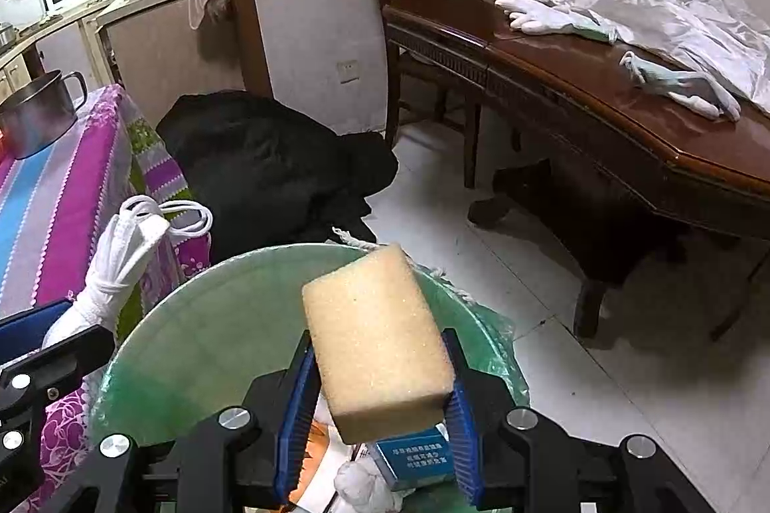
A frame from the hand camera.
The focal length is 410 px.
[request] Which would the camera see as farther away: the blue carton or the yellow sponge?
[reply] the blue carton
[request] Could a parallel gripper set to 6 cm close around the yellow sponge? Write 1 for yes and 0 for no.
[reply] 1
